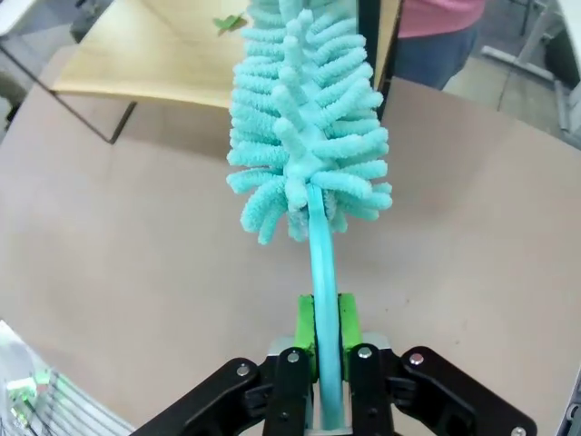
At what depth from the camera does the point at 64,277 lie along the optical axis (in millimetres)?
424

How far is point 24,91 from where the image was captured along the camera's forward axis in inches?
65.84

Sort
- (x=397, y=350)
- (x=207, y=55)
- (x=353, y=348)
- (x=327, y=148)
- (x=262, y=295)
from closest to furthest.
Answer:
(x=353, y=348) → (x=327, y=148) → (x=207, y=55) → (x=397, y=350) → (x=262, y=295)

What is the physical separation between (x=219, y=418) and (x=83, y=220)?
0.457 meters

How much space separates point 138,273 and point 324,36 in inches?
14.48

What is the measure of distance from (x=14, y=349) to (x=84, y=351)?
13.41 inches

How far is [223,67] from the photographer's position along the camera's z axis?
0.272 metres

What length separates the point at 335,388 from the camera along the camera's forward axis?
0.116 m

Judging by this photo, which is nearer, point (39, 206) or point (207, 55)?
point (207, 55)

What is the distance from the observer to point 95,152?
471 mm

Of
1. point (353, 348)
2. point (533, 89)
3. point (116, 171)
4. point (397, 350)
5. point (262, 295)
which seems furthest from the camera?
point (533, 89)

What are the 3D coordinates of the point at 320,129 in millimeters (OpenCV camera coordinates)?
(17, -45, 148)

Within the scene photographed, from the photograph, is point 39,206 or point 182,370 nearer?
point 182,370

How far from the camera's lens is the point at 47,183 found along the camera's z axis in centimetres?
47.8

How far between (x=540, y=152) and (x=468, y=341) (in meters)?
0.279

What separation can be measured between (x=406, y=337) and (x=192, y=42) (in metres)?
0.388

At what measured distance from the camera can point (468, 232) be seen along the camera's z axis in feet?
1.149

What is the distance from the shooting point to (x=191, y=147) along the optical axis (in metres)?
0.437

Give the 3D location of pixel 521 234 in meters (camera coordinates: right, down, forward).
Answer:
(0.295, 0.009, 0.336)

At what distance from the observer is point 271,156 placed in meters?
0.150

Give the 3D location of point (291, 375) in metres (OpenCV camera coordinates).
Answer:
(0.003, 0.048, 0.099)

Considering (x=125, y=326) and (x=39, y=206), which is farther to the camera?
(x=39, y=206)

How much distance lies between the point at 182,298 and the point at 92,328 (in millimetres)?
155
